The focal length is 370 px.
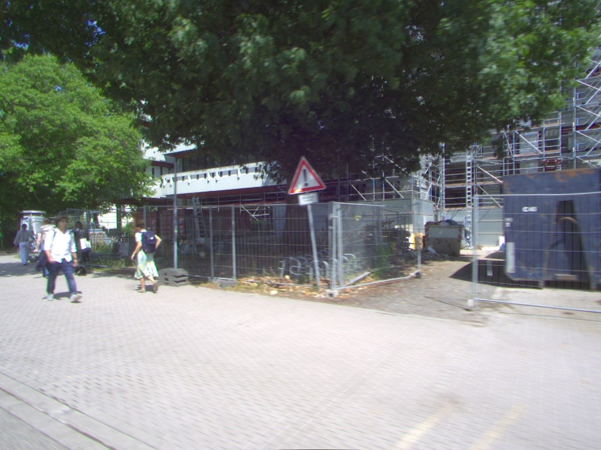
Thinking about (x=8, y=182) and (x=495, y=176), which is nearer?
(x=8, y=182)

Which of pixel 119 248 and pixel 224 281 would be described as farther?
pixel 119 248

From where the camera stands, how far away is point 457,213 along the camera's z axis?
3150 centimetres

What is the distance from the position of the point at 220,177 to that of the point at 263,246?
2120cm

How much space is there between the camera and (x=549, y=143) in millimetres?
33180

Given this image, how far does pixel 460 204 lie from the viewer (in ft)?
126

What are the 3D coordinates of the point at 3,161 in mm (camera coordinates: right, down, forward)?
(-18512, -3837, 23960)

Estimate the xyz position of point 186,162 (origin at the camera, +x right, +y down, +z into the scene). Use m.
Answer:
(-13.26, -7.02, 43.64)

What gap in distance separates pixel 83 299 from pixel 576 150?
39089mm

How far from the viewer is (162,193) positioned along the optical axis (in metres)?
43.3

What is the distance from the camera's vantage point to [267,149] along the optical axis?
1043cm

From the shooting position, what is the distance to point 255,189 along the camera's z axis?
37.1 meters

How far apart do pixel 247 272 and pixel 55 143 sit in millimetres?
25248

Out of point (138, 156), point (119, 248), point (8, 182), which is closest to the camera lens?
point (119, 248)

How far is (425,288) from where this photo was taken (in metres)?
8.62

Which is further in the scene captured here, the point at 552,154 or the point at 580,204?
the point at 552,154

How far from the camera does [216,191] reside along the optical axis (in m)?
40.2

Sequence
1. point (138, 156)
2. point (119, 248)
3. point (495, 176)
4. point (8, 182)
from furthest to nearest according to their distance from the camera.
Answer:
point (138, 156) → point (495, 176) → point (8, 182) → point (119, 248)

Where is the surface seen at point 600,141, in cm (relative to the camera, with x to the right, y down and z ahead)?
(2396, -644, 2858)

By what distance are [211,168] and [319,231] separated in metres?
25.5

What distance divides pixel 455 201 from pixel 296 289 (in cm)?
3217

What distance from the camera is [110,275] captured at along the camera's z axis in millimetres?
11076

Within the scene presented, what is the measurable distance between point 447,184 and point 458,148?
2284 cm
